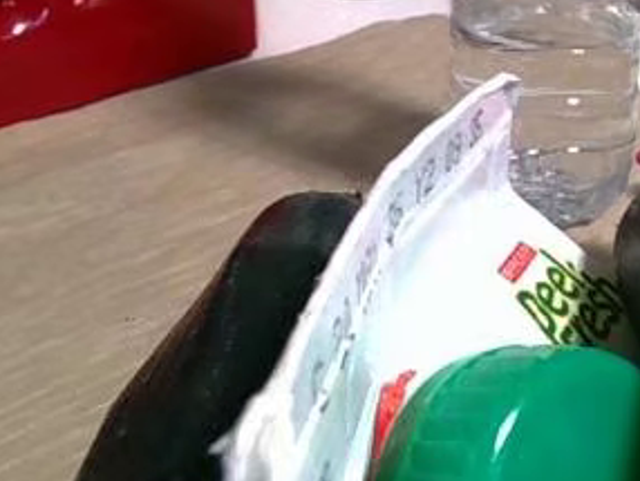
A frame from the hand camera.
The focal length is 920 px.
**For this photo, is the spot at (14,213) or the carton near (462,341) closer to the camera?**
The carton near (462,341).

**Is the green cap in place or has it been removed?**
In place

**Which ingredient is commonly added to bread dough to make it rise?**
Yeast

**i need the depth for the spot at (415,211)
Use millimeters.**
84 mm.

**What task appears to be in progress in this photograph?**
Grasping a drink carton

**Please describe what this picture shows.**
A white Peel Fresh carton with a green cap is seen up close between dark gripper fingers, with a clear plastic bottle and a glossy red object behind it on a wood-grained surface.

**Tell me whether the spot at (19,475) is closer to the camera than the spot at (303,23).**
Yes.

